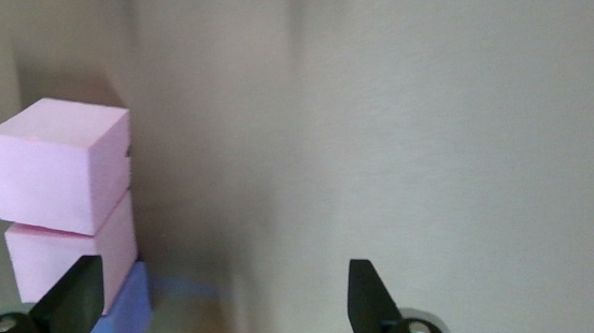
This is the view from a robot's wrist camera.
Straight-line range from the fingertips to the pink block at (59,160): 0.125 m.
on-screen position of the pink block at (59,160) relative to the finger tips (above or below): Above.
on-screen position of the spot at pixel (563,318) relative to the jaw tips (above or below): Below.
